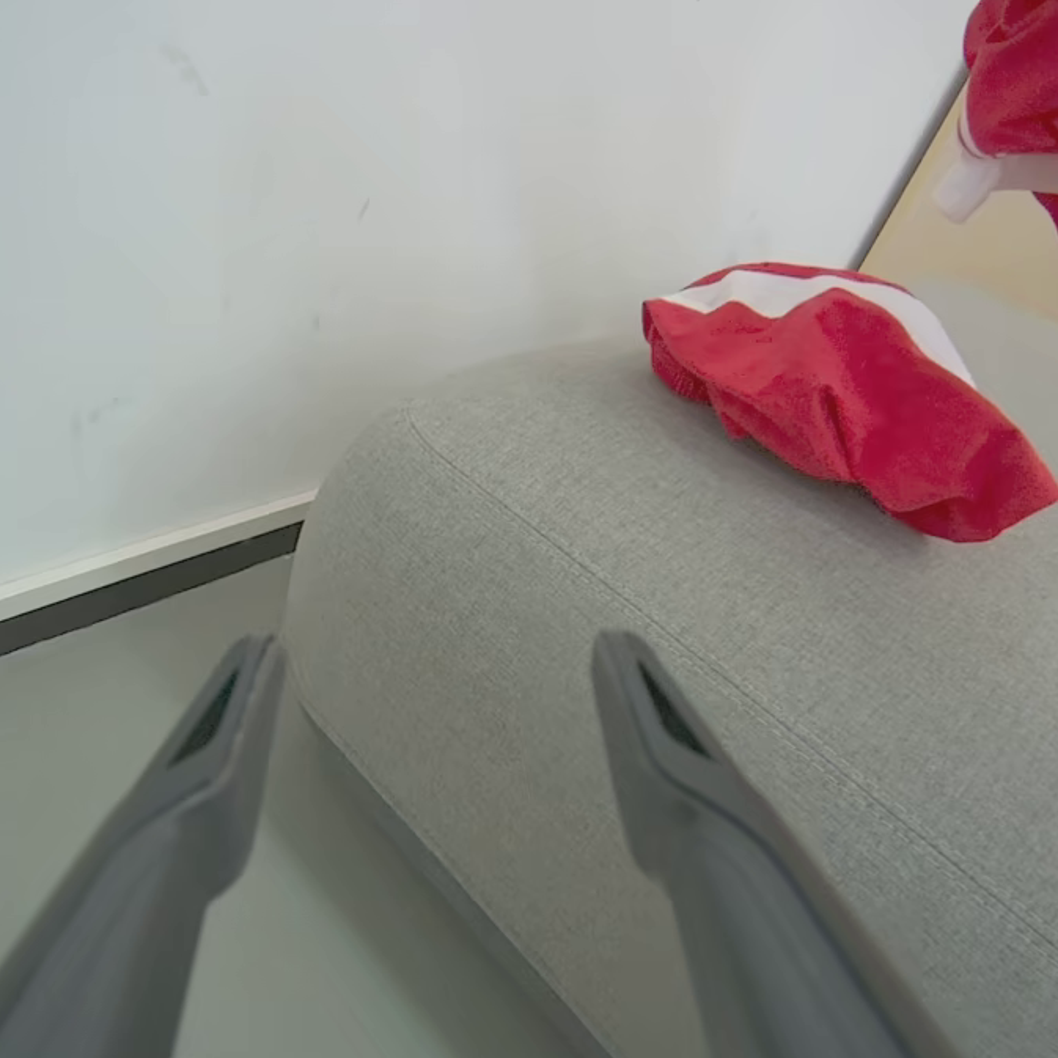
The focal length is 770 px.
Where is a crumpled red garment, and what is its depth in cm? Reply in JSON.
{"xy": [846, 403], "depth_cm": 37.3}
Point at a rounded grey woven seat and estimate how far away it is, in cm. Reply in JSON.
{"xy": [829, 749], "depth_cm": 32.6}
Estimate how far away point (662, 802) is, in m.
0.084
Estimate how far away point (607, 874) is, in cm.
38.0
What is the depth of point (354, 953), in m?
0.534
